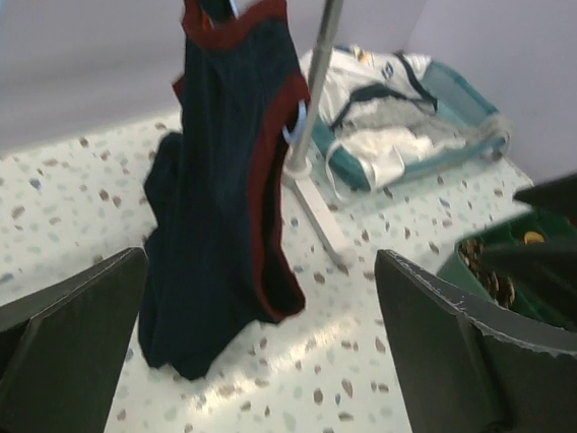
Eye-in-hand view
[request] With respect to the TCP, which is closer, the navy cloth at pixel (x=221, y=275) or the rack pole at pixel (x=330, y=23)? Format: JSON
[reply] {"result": "navy cloth"}
